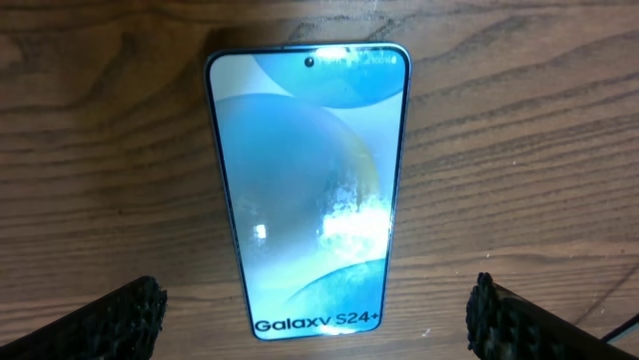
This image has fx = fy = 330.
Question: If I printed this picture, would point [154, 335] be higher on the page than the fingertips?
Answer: no

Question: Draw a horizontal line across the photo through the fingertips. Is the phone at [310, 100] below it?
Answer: no

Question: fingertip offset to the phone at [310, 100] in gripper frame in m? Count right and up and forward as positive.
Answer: (-0.003, 0.045, 0.052)

